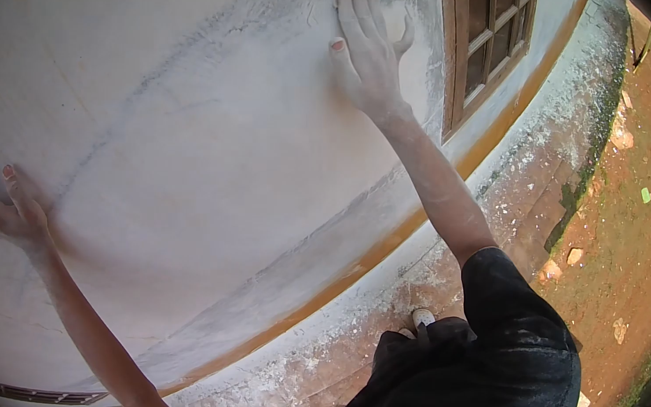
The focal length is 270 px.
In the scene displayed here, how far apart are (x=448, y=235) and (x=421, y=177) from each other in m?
0.10

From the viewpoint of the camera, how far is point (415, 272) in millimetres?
1451

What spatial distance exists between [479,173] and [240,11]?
65.51 inches

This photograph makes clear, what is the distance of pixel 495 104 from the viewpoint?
0.91 m

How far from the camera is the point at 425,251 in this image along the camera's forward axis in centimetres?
146.7

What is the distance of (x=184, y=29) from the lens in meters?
0.18

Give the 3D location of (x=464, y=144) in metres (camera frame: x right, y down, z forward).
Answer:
(0.560, -0.224, 0.958)

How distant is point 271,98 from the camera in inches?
11.89

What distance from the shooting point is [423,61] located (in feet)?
1.43

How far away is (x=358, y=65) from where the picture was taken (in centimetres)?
28.2

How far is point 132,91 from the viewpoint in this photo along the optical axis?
0.623 feet

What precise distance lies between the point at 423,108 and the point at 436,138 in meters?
0.20

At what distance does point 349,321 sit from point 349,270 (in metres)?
0.48

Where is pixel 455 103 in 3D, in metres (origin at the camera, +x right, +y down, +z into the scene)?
(0.374, -0.272, 0.663)

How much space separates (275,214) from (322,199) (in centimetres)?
11.0

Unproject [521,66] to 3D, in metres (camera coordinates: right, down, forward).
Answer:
(0.909, -0.586, 0.858)

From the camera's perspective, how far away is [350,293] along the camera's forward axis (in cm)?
152.4
